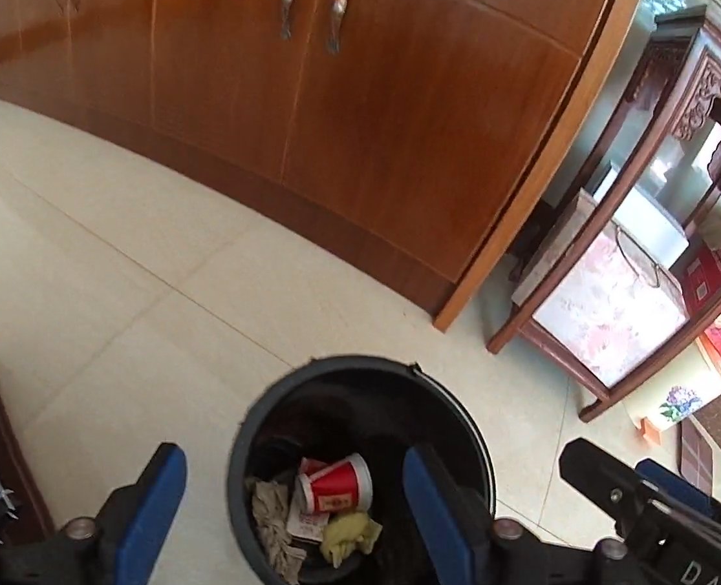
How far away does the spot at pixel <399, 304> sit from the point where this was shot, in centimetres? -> 77.8
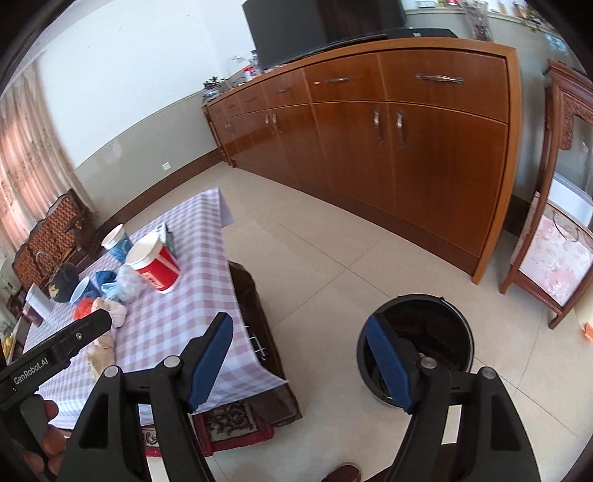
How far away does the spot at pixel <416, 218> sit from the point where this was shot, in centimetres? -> 75.8
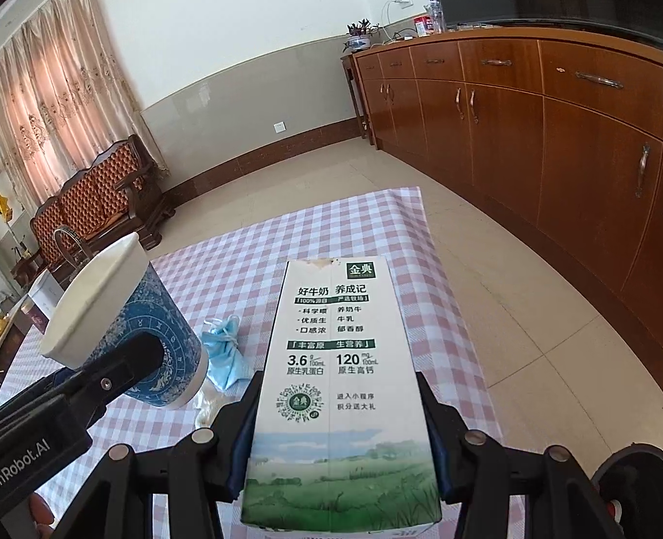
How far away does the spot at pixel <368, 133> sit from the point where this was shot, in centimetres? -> 215.6
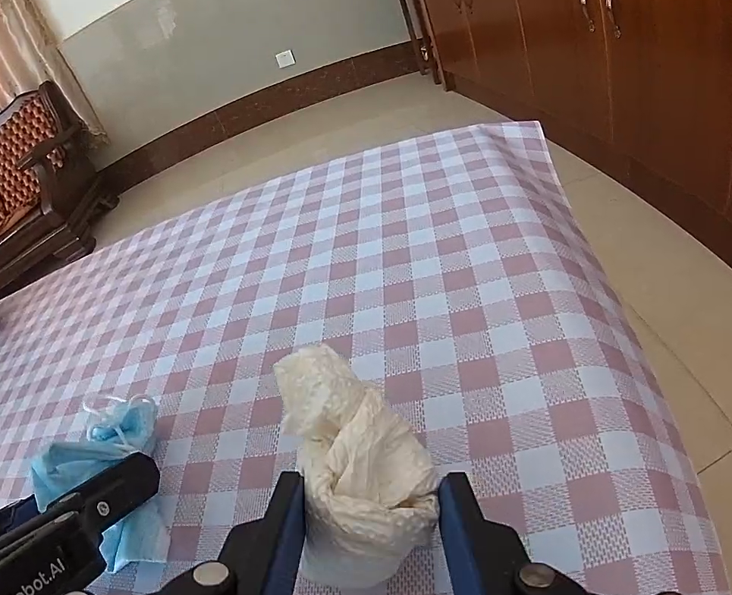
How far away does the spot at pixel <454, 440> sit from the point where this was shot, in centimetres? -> 14.9
